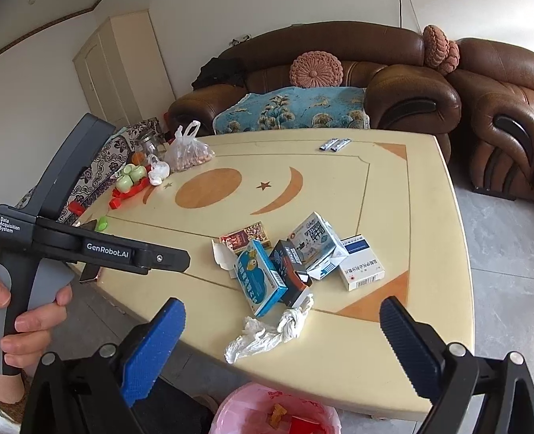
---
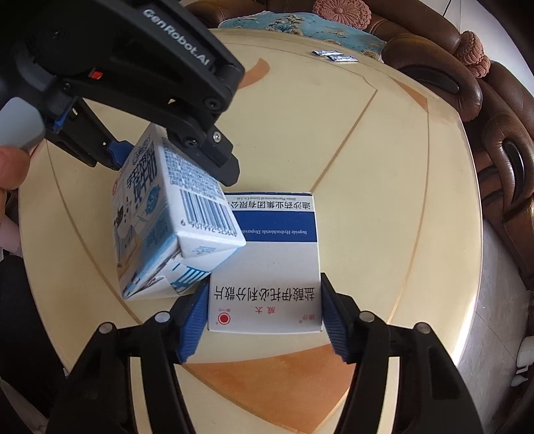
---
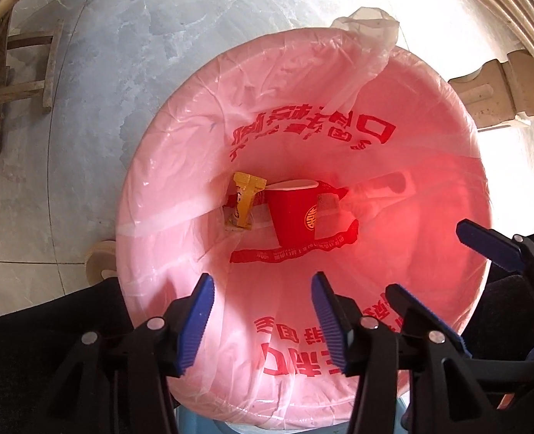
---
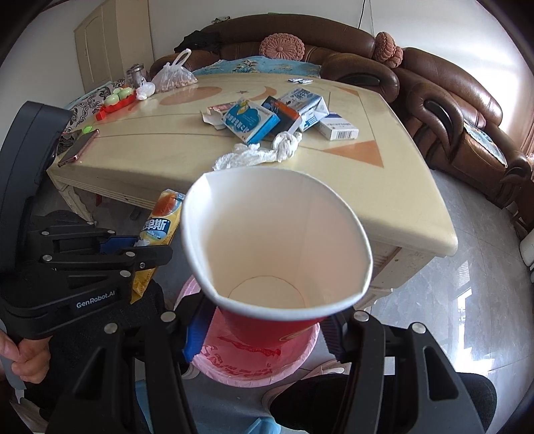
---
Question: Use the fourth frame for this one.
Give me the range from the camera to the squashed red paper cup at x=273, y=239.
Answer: 11.1 cm

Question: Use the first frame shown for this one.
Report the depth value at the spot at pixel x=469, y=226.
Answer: 86.4 cm

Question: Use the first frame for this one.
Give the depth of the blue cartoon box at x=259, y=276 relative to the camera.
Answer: 34.8 cm

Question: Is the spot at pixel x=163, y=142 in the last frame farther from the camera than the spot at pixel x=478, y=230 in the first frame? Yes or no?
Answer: no

